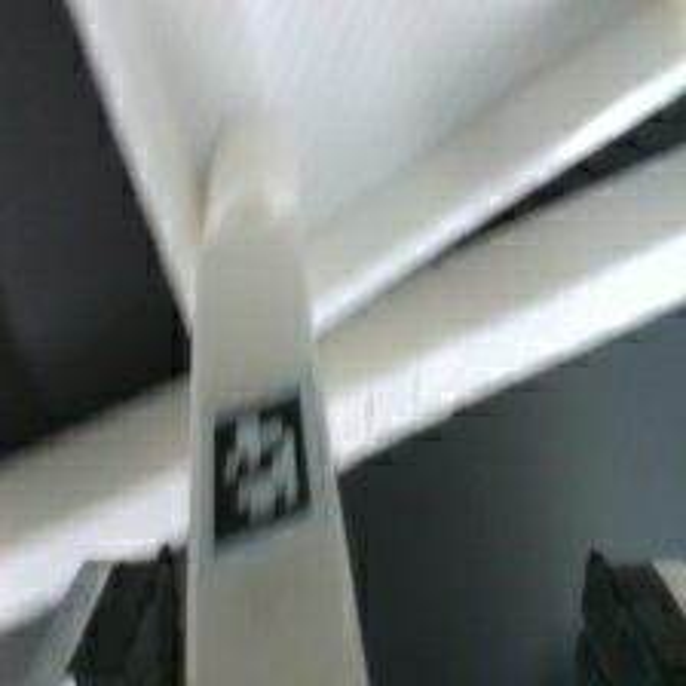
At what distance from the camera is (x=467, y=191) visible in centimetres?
17.6

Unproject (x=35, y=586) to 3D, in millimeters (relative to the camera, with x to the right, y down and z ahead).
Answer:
(-128, 57, 199)

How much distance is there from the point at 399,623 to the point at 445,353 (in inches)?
5.88

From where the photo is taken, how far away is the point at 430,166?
189mm

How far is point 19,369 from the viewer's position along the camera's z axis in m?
0.200

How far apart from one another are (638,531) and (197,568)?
1.026 feet

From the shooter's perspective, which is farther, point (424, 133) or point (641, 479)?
point (641, 479)

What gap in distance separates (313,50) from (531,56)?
0.082 metres

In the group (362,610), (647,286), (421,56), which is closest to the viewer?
(421,56)

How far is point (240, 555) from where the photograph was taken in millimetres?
101

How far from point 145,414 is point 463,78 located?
15.3cm

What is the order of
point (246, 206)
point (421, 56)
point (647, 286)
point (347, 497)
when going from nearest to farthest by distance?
1. point (246, 206)
2. point (421, 56)
3. point (647, 286)
4. point (347, 497)

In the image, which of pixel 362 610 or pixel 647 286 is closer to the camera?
pixel 647 286

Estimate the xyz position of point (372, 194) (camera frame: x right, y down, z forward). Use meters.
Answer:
(0.010, -0.032, 0.193)

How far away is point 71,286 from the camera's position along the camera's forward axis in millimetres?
191

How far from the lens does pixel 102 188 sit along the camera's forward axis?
179 millimetres

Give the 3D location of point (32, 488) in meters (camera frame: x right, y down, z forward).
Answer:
(-0.133, 0.036, 0.204)

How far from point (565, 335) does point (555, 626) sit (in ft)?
0.618

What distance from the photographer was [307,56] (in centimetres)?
17.1

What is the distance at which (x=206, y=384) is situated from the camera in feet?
0.394

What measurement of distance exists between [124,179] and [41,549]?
0.091m

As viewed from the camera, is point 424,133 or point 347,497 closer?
point 424,133

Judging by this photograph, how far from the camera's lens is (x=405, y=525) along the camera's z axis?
10.83 inches
